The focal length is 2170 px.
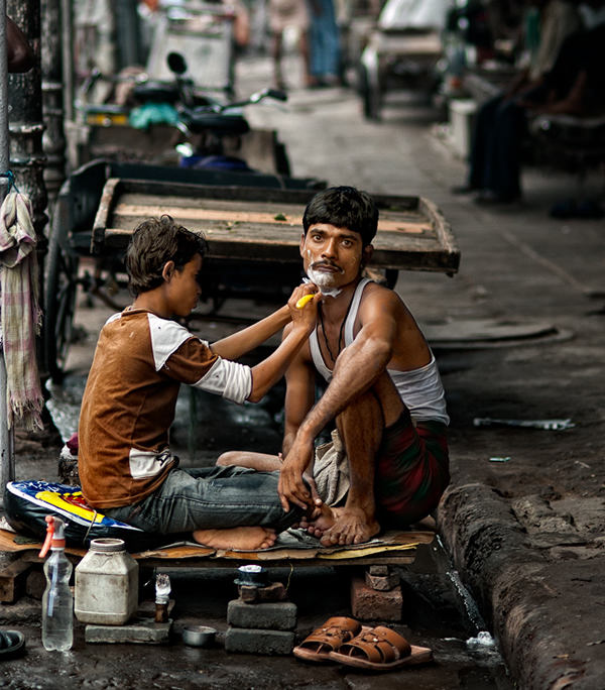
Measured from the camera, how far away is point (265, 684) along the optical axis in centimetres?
645

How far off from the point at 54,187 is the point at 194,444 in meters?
4.23

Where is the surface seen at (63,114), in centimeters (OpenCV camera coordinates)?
(-164, -158, 1484)

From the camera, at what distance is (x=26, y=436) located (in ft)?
33.5

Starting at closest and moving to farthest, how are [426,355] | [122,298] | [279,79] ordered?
[426,355], [122,298], [279,79]

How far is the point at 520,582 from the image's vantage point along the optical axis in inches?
283

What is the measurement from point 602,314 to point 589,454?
6086mm

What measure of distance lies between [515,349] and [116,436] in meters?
7.34

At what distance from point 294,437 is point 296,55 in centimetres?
5200

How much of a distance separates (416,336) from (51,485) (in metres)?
1.41

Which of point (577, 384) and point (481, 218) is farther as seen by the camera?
point (481, 218)

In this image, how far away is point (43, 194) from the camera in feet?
33.1

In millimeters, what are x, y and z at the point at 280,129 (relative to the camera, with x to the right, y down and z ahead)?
(-356, -3535, 35594)

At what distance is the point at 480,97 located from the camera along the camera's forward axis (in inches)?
1086

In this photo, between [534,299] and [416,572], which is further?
[534,299]

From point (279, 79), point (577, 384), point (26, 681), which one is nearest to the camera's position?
point (26, 681)

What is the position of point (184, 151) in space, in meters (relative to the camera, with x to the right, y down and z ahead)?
(-0.75, -1.22, 13.73)

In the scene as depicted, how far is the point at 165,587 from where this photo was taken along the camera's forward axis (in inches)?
273

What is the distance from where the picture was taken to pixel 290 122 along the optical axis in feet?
122

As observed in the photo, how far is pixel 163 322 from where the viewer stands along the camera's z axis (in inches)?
279

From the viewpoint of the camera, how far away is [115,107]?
2084 cm

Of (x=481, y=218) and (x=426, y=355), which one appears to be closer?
(x=426, y=355)

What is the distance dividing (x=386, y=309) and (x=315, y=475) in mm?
661
